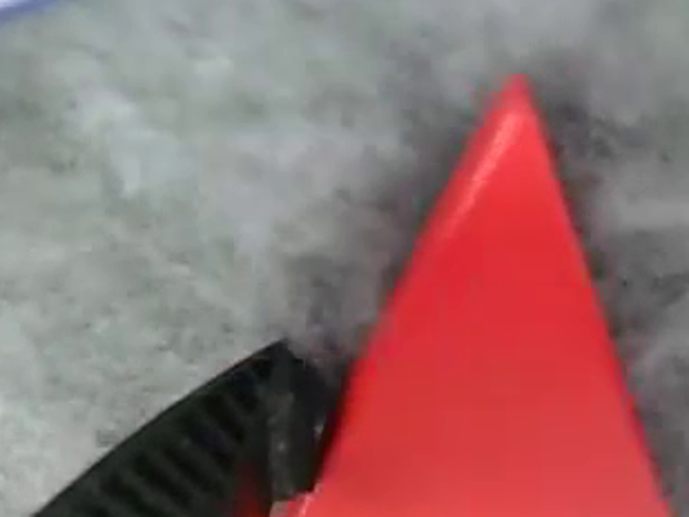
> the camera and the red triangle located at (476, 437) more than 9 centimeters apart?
Yes
